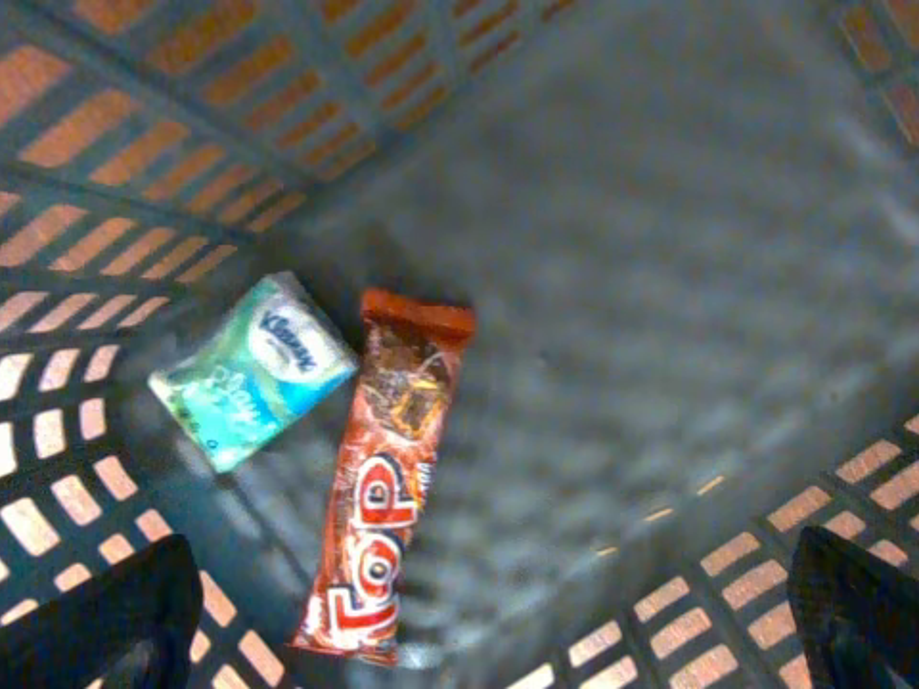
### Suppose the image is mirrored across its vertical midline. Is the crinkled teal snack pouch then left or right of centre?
Right.

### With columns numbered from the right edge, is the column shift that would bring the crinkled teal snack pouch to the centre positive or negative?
Negative.

